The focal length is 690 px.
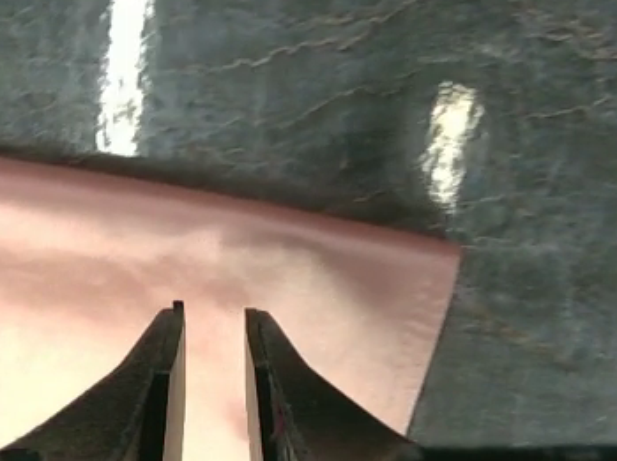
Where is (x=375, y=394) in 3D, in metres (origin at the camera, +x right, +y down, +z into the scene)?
(0.018, 0.045, 0.191)

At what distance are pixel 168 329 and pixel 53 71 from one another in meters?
0.08

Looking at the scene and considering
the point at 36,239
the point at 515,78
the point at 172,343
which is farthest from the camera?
the point at 36,239

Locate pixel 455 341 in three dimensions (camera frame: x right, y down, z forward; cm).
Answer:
(3.8, 2.9, 18.6)

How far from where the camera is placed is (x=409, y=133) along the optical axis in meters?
0.17

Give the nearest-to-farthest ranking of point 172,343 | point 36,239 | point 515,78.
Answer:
point 172,343
point 515,78
point 36,239

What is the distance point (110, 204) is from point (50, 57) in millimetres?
40

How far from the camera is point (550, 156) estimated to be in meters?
0.17

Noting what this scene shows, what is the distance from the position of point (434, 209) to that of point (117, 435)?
11.2cm

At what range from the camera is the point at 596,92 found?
0.16 m

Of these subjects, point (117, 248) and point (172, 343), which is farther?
point (117, 248)

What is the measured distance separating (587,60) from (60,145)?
12.8 cm

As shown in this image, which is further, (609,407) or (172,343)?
(609,407)

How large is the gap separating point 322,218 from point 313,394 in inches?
3.26

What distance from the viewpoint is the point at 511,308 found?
18.2 cm

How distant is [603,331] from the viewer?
0.18 meters

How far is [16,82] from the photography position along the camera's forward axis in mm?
169

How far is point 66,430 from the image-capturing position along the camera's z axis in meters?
0.08

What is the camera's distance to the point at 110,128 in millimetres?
172

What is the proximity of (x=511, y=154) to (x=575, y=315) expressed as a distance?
4.5 cm

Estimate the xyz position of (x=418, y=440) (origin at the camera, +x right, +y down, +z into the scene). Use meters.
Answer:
(0.030, 0.058, 0.197)

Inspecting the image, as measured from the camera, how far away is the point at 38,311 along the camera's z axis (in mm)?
191

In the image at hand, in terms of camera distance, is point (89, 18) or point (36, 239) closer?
point (89, 18)
